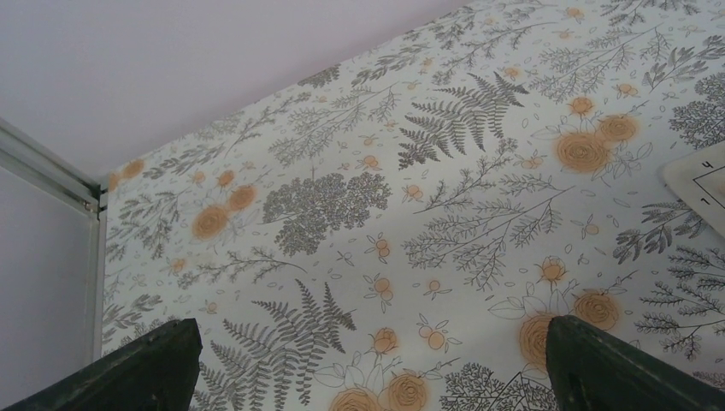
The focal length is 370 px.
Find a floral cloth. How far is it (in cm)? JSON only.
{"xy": [342, 206], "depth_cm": 35.6}
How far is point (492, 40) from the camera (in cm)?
42.9
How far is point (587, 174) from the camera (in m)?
0.315
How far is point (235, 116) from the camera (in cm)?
46.4
